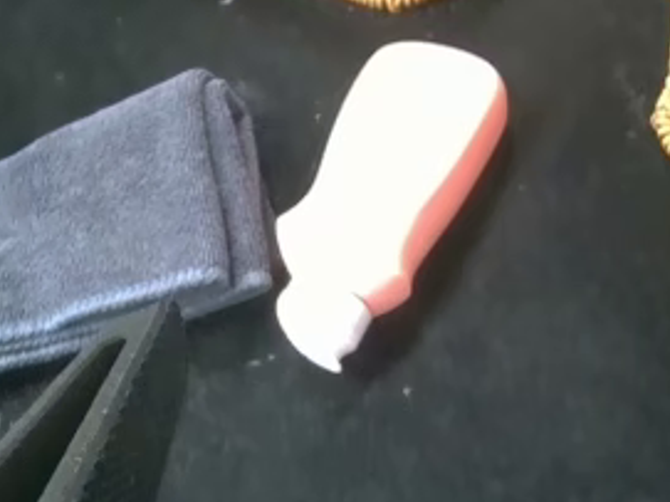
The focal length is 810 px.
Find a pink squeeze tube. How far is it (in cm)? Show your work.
Pixel: (419, 124)
Opposite edges: (296, 346), (459, 52)
Size in pixels = √((459 − 296)² + (346 − 52)²) = 336 px
Real size ≈ 11.4 cm
Distance from the camera = focal length × real size / size in pixels = 810 × 11.4 / 336 = 27.5 cm
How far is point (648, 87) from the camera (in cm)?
28.2
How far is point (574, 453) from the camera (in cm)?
23.6
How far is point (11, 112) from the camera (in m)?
0.348
